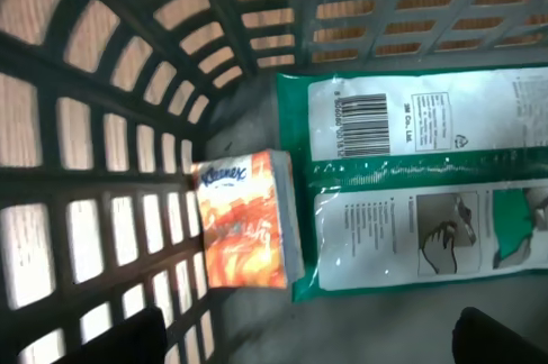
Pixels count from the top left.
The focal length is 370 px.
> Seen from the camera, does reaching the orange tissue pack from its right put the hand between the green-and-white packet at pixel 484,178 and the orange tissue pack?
Yes.
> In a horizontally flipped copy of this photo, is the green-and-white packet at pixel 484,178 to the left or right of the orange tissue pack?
Left.
